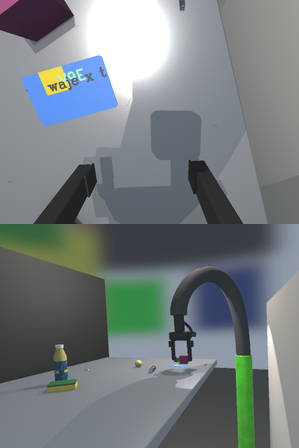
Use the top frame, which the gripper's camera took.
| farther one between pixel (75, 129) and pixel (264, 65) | pixel (264, 65) |
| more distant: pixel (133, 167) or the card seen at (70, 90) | pixel (133, 167) |
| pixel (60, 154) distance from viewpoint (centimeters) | 16.6 |
